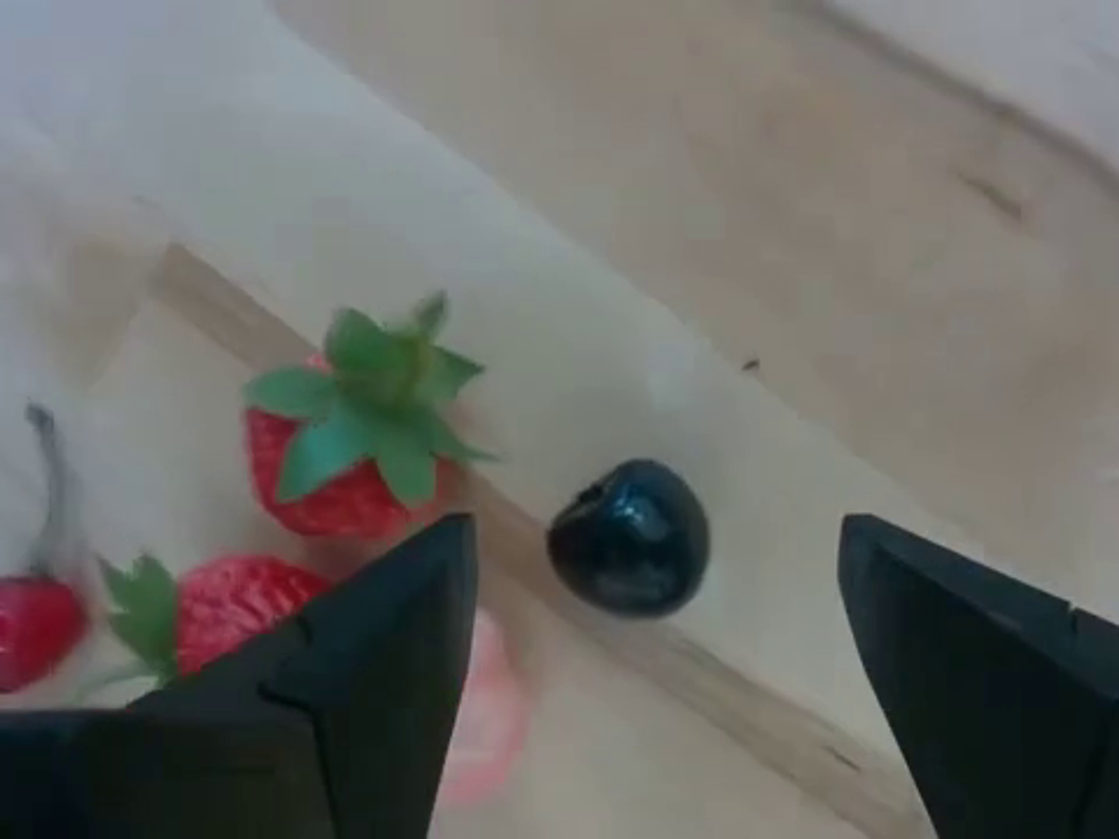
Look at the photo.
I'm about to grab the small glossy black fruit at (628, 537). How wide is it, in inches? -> Approx. 1.0 inches
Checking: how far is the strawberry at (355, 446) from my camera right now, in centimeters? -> Approx. 11.2 centimeters
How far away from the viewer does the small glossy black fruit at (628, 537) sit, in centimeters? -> Approx. 11.7 centimeters
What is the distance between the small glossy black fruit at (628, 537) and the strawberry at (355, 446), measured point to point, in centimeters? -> Approx. 4.3 centimeters
